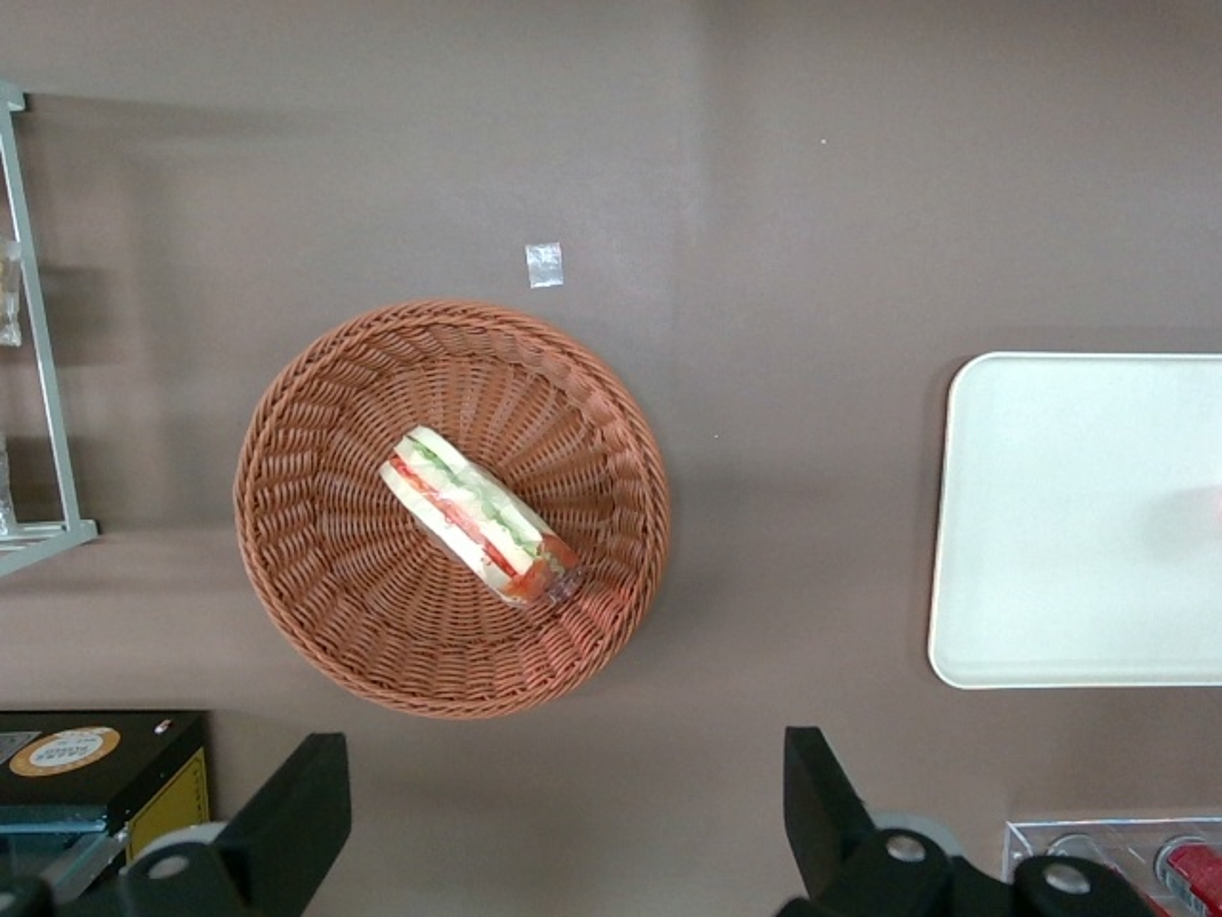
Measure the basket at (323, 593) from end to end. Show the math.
True span ≈ 29.4 cm
Endpoints: (235, 510), (669, 510)
Span in the image = 669 - 235 = 434 px
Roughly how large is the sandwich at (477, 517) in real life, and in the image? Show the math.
True span ≈ 16.4 cm
Endpoints: (399, 443), (561, 597)
Span in the image = sqrt((561 - 399)^2 + (597 - 443)^2) = 224 px
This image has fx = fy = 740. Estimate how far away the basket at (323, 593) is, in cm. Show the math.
Depth = focal length * true span / span in the image = 740 * 29.4 / 434 = 50.1 cm
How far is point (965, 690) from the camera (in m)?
0.60
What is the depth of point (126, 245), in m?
0.53
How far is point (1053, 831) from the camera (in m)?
0.62
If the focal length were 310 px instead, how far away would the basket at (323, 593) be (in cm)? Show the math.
Depth = focal length * true span / span in the image = 310 * 29.4 / 434 = 21.0 cm
